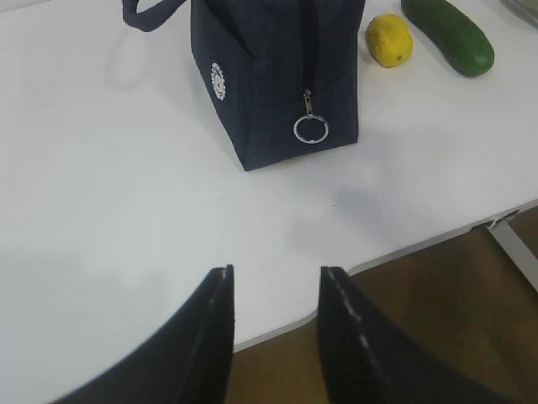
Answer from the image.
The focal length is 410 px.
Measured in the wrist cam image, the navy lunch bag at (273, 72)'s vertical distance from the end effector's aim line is 3.6 cm up.
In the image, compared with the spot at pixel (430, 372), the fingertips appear higher.
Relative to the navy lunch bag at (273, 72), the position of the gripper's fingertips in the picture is lower.
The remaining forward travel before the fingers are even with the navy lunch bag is 27.9 cm.
